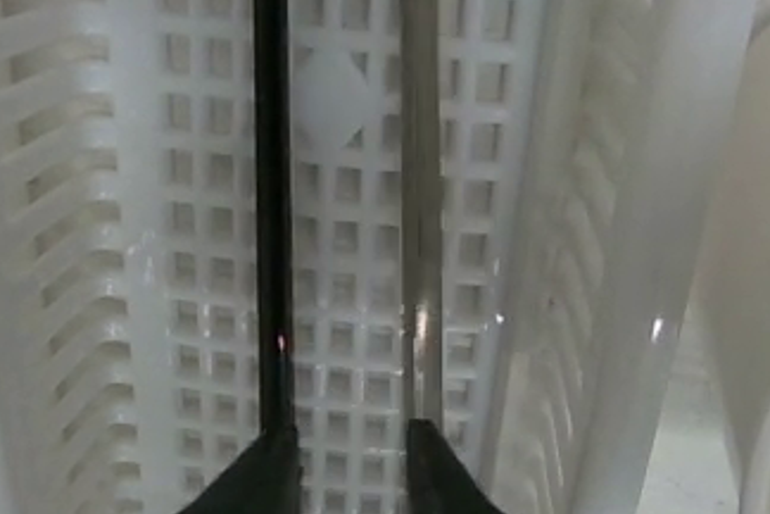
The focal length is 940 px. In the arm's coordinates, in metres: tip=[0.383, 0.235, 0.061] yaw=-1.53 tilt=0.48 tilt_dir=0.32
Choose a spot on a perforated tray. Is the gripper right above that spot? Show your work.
Perforated tray: pixel (500, 101)
Where the gripper would land: (377, 367)
Gap right in the picture ~ 0.021 m
Gap up in the picture ~ 0.049 m
Picture right, in the arm's axes = (cos(yaw), sin(yaw)) = (cos(-1.53), sin(-1.53)) = (0.041, -0.999)
Picture up, in the arm's axes = (-sin(yaw), cos(yaw)) = (0.999, 0.041)
Move = gap right * picture right + gap up * picture up = 0.021 * (0.041, -0.999) + 0.049 * (0.999, 0.041) = (0.050, -0.019) m
Goal = tip + move = (0.383, 0.235) + (0.050, -0.019) = (0.433, 0.216) m
Length of the move = sqrt(0.050**2 + (-0.019)**2) = 0.053 m
Lined up (within 0.02 m)? 0.053 >= 0.02, so no
